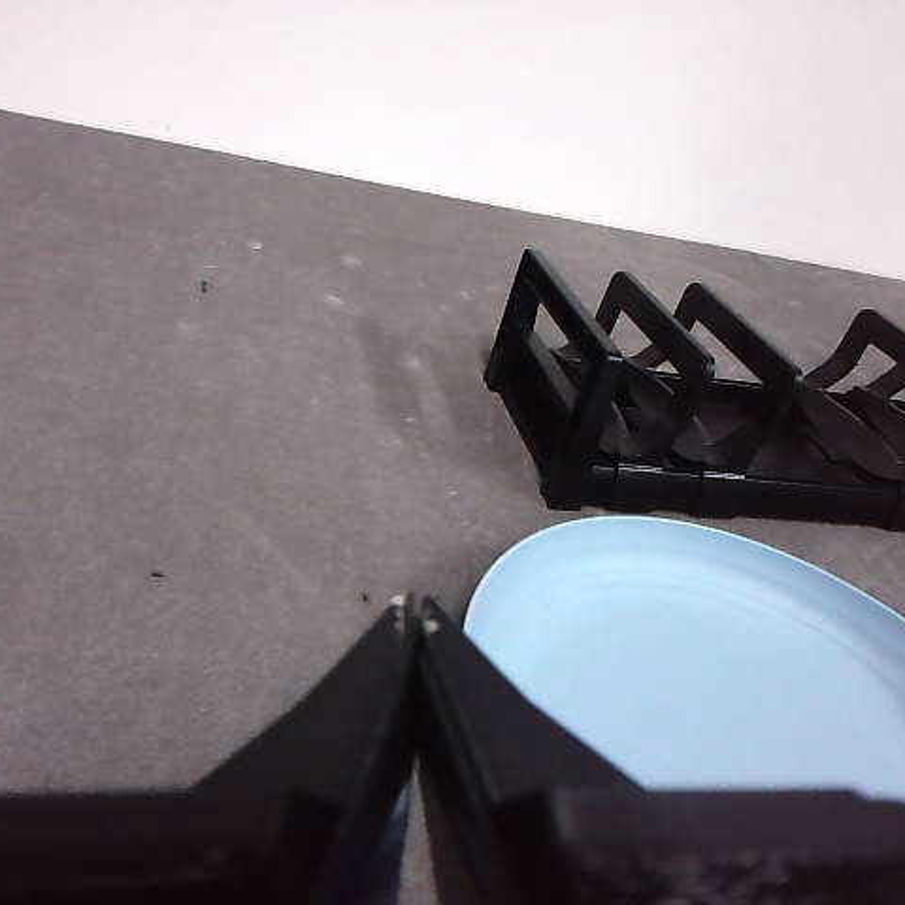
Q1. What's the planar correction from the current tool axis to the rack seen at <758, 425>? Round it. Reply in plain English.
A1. Go 16cm to the right and 6cm down.

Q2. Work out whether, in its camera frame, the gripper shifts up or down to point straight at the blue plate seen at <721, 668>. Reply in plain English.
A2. Direction: down.

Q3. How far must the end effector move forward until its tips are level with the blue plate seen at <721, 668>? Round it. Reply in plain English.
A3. I'd say 16cm.

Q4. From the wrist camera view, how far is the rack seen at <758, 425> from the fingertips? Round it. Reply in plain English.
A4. Close to 32cm.

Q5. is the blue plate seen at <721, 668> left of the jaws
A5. No.

